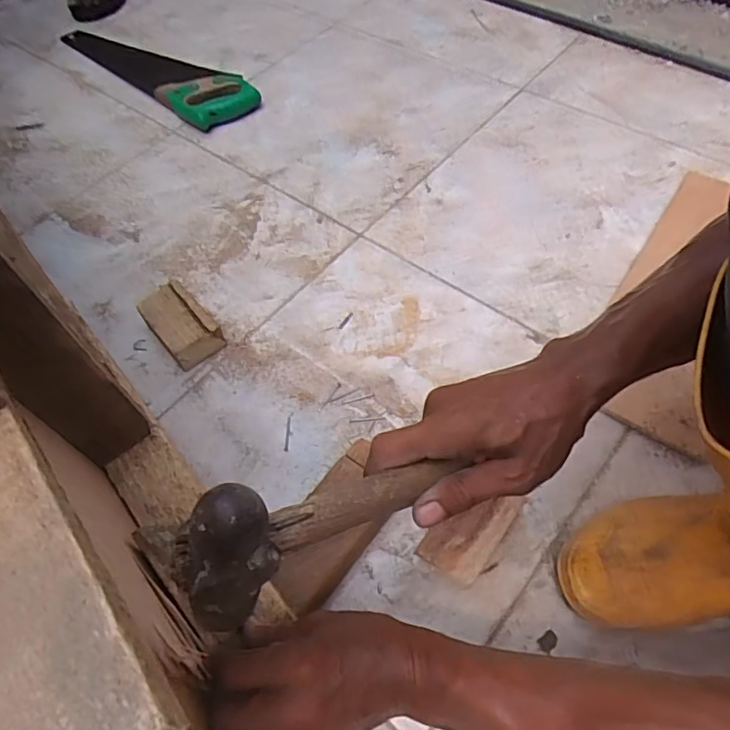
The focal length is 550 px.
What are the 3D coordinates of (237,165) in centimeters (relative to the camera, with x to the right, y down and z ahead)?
(-19.5, -30.5, 83.3)

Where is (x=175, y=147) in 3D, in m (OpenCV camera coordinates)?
(-0.300, -0.344, 0.862)

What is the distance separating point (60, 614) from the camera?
0.098m

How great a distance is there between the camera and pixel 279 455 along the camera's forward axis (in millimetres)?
568

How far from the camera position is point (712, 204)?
68.9cm

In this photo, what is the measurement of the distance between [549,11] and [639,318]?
0.897 m

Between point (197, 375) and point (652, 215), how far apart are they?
0.609 m

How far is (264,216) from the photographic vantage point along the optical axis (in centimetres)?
76.5

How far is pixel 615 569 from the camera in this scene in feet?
1.456

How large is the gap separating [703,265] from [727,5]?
0.891 m

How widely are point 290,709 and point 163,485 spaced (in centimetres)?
24.2

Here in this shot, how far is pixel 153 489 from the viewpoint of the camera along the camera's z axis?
18.80 inches

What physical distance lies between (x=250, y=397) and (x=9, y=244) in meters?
0.329

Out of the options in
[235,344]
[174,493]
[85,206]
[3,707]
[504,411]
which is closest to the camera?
[3,707]

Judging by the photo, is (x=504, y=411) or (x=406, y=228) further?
(x=406, y=228)

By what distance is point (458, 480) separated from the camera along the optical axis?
30.1 centimetres

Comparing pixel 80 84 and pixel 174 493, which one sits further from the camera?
pixel 80 84

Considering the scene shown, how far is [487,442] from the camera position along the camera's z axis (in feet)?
0.959

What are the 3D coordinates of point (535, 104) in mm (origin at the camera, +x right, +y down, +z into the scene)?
(263, -402, 843)

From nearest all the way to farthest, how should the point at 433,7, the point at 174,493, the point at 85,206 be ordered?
the point at 174,493, the point at 85,206, the point at 433,7

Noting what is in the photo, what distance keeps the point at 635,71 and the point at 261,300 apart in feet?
2.341

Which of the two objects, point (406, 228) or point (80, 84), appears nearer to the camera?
point (406, 228)

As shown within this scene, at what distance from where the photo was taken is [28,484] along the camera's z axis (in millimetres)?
112
